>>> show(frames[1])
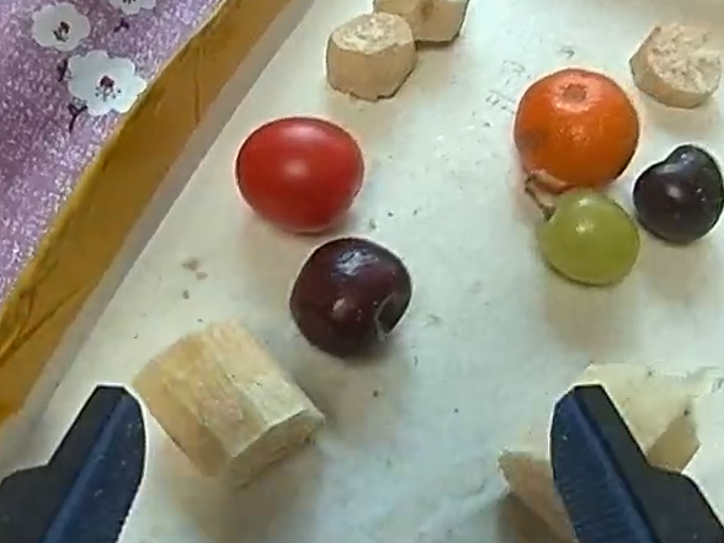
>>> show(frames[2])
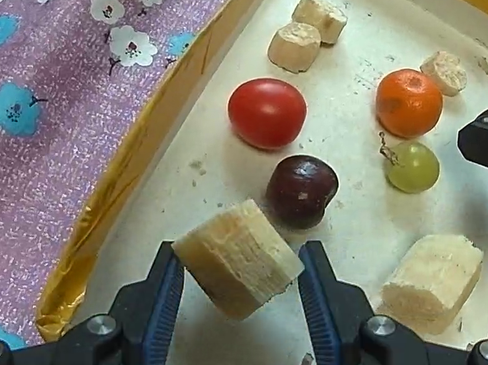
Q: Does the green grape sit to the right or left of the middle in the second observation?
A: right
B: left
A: A
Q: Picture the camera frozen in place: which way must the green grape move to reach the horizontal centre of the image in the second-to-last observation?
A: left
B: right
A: A
